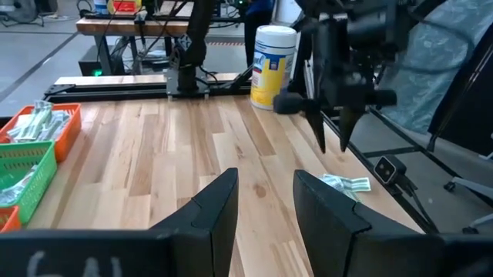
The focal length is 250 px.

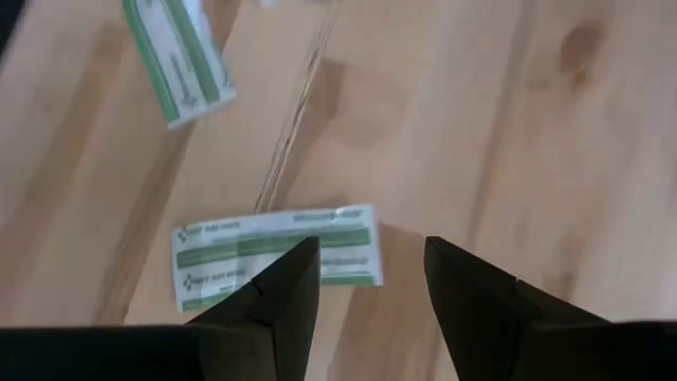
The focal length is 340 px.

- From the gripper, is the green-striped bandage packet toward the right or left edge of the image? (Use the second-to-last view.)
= right
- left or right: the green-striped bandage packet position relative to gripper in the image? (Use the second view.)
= left
